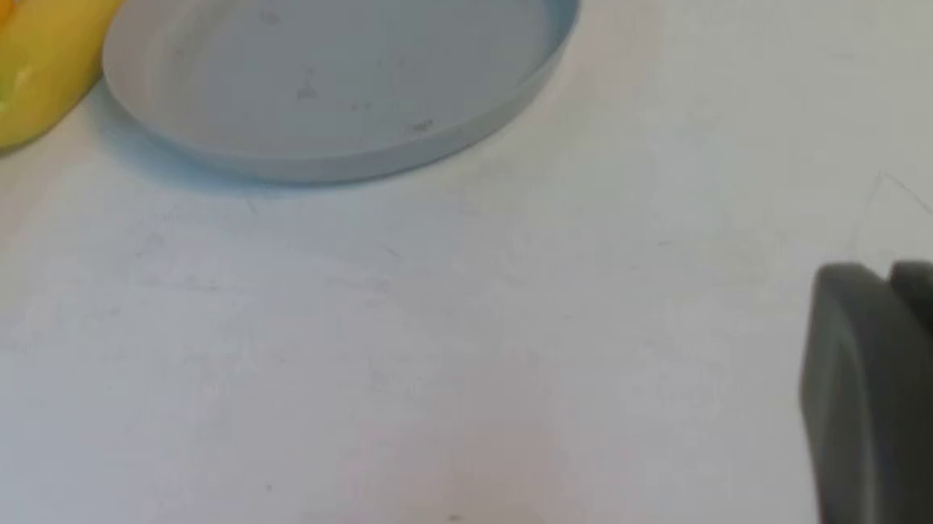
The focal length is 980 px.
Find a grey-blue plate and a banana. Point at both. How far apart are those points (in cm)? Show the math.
Grey-blue plate: pixel (347, 33), depth ≈ 41.8 cm
Banana: pixel (57, 16), depth ≈ 39.5 cm
Gap in the image plane ≈ 11.2 cm
Depth gap = 41.8 - 39.5 = 2.3 cm
Total distance = √(gap in the image plane² + depth gap²) = √(11.2² + 2.3²) = 11.4 cm
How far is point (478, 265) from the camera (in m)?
0.316
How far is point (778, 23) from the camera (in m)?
0.401
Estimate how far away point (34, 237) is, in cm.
34.6
